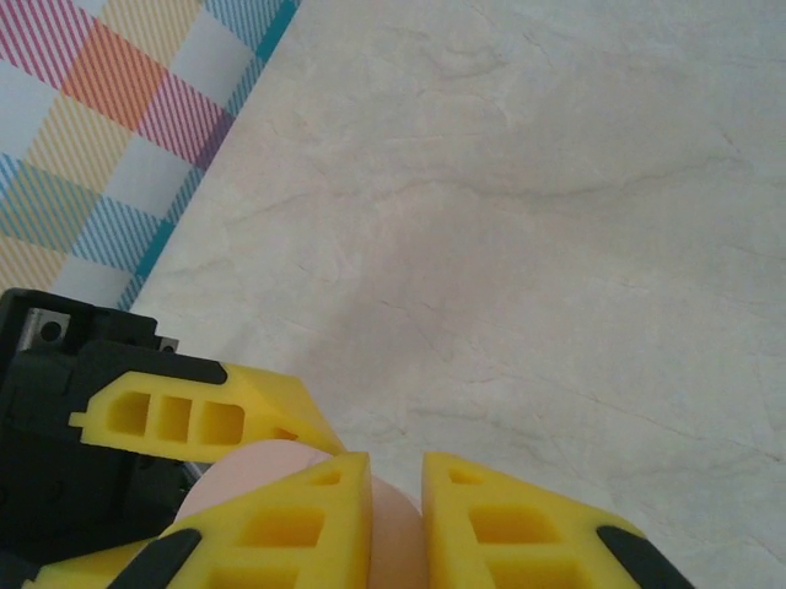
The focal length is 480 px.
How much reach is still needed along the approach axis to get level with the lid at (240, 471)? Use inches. 0.4 in
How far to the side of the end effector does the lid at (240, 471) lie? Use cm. 3.4 cm left
